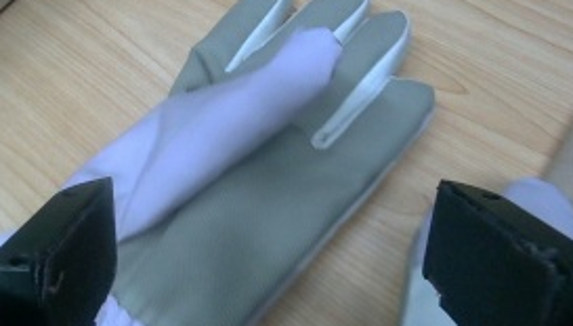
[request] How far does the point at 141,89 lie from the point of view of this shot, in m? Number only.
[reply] 0.238
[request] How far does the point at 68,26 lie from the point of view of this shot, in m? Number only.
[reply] 0.259
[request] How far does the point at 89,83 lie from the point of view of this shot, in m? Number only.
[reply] 0.240
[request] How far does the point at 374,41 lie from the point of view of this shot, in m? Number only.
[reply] 0.223
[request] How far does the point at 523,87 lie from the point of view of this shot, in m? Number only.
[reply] 0.237
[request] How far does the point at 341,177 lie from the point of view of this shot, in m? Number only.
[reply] 0.188
